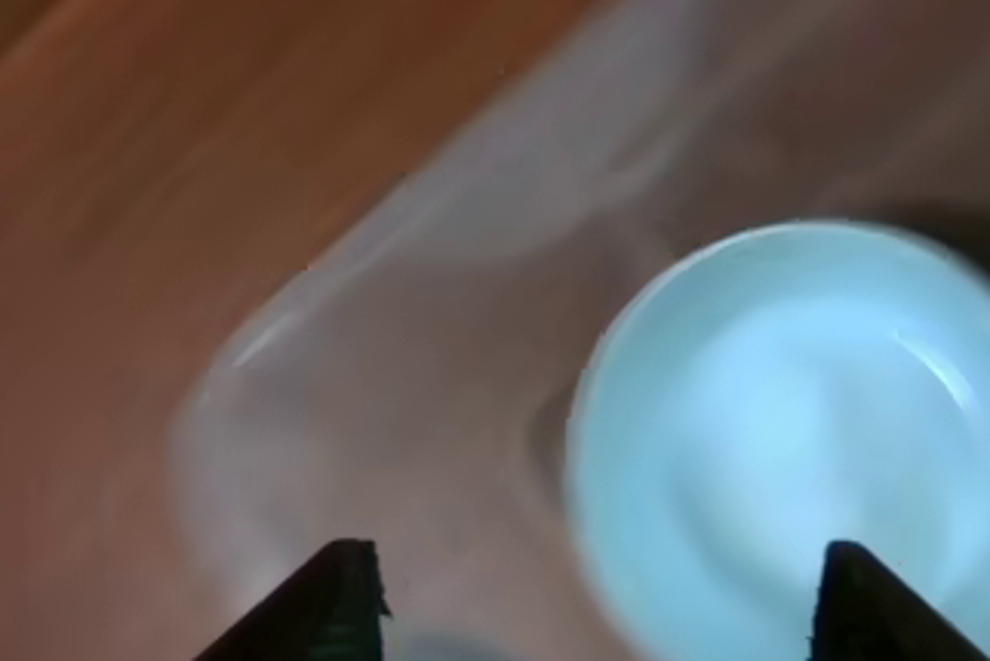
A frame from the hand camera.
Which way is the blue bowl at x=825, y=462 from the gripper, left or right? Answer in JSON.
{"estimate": "right"}
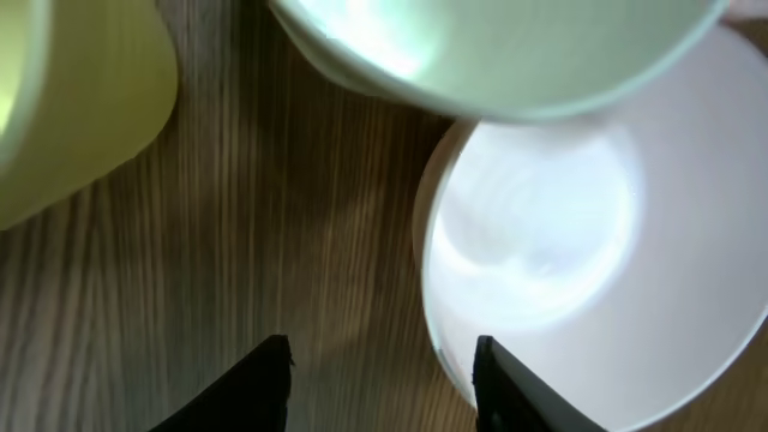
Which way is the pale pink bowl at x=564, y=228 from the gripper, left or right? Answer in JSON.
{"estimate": "right"}
